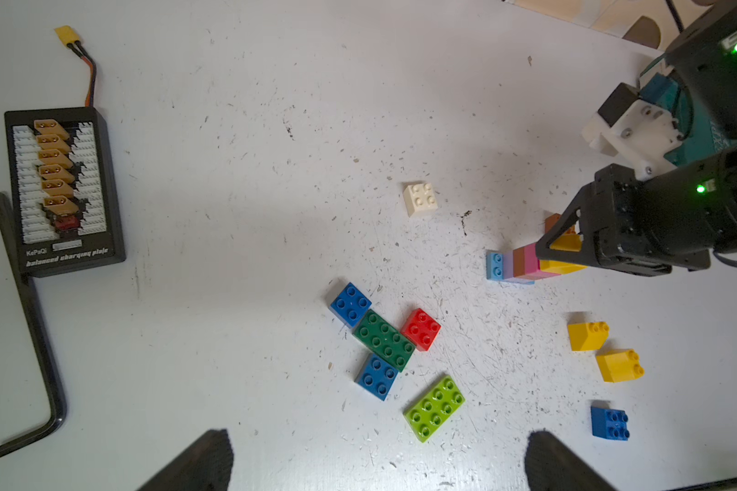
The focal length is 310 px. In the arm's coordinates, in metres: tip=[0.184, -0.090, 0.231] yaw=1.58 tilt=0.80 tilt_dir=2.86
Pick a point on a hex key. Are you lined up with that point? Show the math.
Hex key: pixel (27, 291)
Spot straight below the gripper: (315, 394)
Error right in the picture: about -0.244 m
Error up in the picture: about 0.082 m
Picture right, in the arm's axes = (cos(yaw), sin(yaw)) = (cos(1.58), sin(1.58)) = (-0.009, 1.000)
Picture up, in the arm's axes = (-sin(yaw), cos(yaw)) = (-1.000, -0.009)
Move = error right * picture right + error up * picture up = -0.244 * (-0.009, 1.000) + 0.082 * (-1.000, -0.009) = (-0.080, -0.245) m
Goal = tip + move = (0.184, -0.090) + (-0.080, -0.245) = (0.104, -0.335) m
Distance to move = sqrt((-0.080)^2 + (-0.245)^2) = 0.258 m
Lined up (within 0.02 m)? 0.258 >= 0.02, so no
